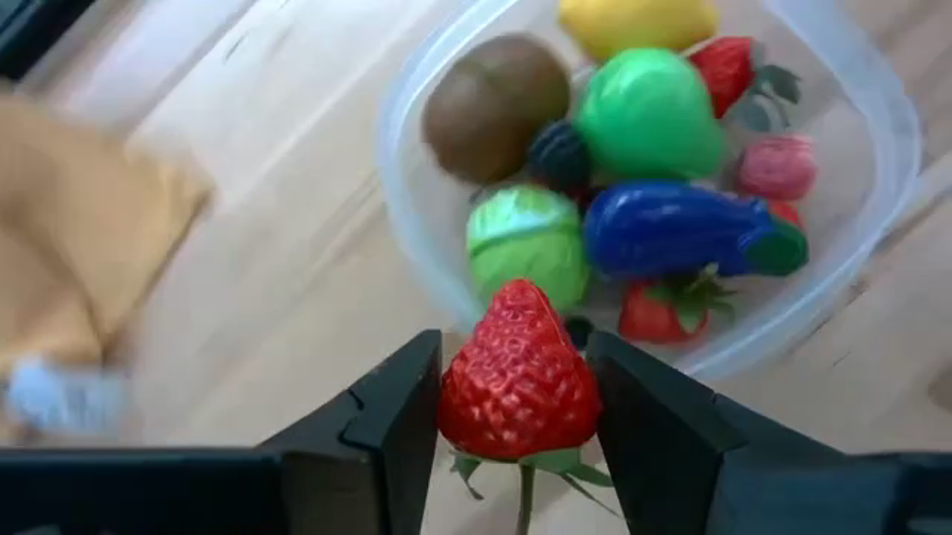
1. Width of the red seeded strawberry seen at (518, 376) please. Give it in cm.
Roughly 3.0 centimeters.
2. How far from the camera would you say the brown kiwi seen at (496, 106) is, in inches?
Roughly 7.5 inches.
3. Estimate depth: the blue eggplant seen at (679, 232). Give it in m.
Roughly 0.170 meters.
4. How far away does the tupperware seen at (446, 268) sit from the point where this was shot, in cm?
Roughly 23.8 centimeters.
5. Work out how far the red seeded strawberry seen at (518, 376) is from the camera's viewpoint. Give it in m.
Roughly 0.087 meters.
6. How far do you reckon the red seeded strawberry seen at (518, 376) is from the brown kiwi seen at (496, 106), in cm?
Roughly 13.4 centimeters.
